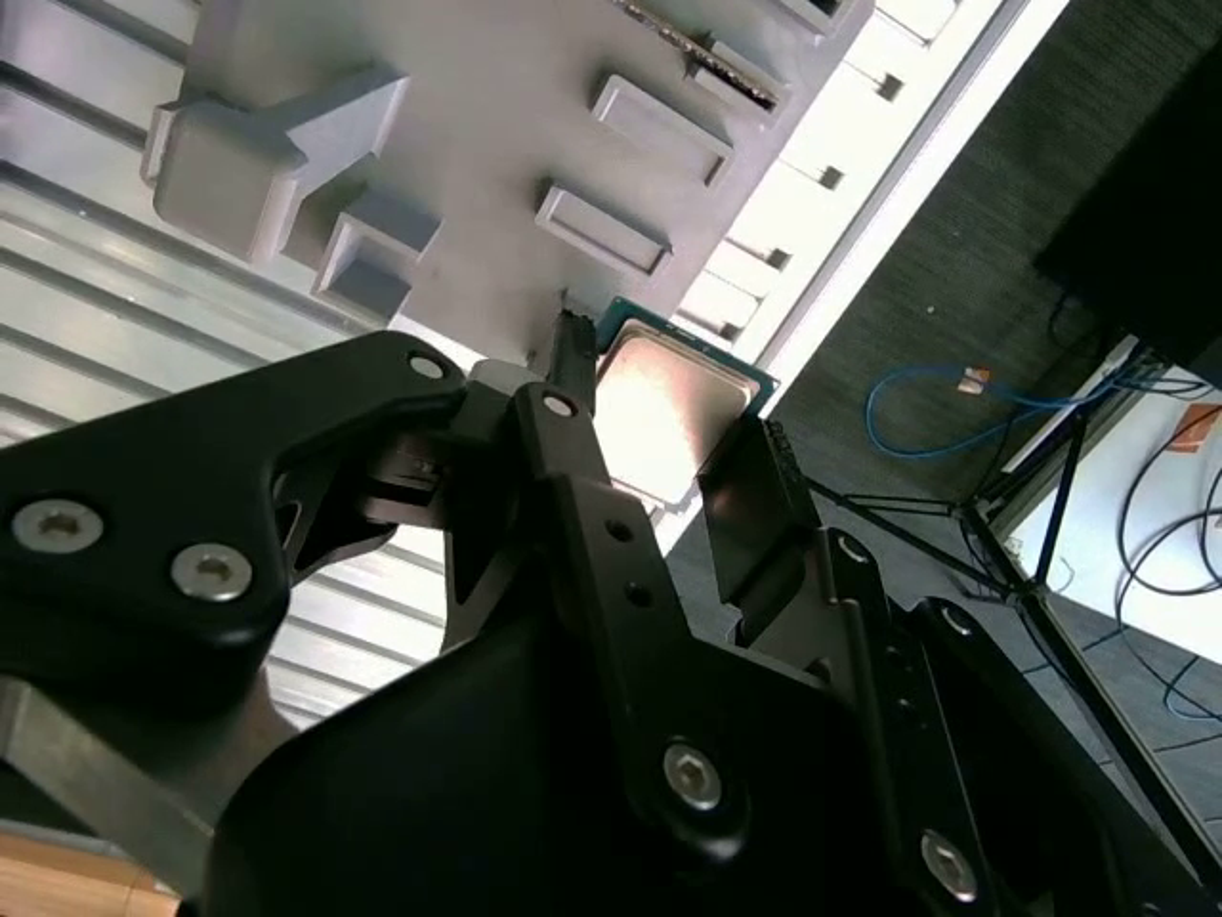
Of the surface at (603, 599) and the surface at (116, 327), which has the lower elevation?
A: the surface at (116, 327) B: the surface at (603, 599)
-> A: the surface at (116, 327)
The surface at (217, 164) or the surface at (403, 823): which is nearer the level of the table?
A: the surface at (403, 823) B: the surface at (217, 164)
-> B: the surface at (217, 164)
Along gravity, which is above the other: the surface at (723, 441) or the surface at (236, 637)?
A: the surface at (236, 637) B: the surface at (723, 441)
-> A: the surface at (236, 637)
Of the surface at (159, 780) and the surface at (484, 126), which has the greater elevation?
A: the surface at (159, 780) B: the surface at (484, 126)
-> A: the surface at (159, 780)
